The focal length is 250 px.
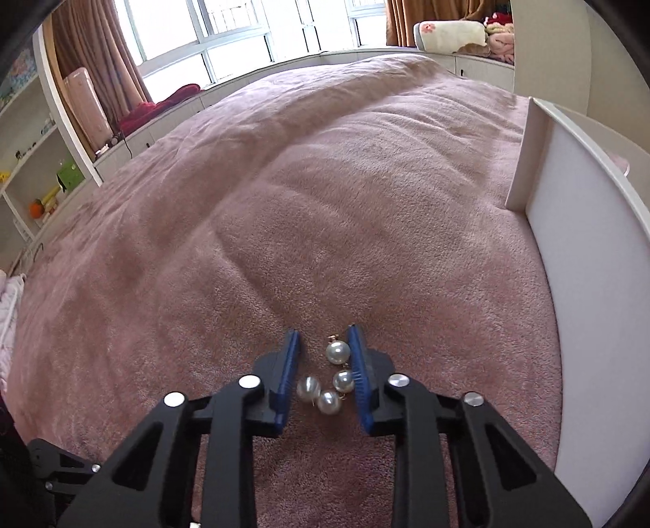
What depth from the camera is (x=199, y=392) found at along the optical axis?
4.32 inches

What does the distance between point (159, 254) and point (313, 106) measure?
250 mm

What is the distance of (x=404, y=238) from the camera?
0.143 m

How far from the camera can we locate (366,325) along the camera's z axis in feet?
0.392

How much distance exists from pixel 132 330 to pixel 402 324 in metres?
0.177

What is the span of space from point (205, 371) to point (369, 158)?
192 mm

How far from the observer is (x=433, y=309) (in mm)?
118

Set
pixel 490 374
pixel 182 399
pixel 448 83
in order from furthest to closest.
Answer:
pixel 448 83 > pixel 490 374 > pixel 182 399

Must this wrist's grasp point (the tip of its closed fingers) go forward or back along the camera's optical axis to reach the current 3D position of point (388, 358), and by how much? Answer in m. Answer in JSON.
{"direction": "back", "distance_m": 0.037}

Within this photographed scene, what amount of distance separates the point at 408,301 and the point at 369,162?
12.0 centimetres

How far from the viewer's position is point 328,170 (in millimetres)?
185

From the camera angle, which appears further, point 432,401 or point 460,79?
point 460,79

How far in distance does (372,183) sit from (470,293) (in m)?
0.100

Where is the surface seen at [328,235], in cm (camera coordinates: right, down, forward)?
(0.2, -2.1, 14.9)

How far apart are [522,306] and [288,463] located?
150 mm

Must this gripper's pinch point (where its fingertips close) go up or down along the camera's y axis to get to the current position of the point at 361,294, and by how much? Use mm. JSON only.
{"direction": "up", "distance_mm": 24}

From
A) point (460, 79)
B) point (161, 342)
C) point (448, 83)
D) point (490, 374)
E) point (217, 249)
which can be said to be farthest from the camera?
point (460, 79)

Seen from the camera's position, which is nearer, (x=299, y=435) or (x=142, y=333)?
(x=299, y=435)

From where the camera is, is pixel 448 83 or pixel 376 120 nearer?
pixel 376 120

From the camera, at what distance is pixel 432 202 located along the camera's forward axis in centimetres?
15.7

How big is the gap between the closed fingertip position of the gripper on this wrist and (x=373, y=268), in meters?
0.046

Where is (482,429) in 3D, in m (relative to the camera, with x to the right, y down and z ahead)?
(0.045, 0.046, 0.050)

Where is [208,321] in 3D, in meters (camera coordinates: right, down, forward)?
(-0.067, 0.030, 0.131)

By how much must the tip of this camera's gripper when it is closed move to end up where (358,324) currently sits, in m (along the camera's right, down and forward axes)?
(0.015, -0.010, -0.011)

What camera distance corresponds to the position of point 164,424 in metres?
0.051

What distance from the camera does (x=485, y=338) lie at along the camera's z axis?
0.341 ft

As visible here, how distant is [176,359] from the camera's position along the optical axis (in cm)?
12.0
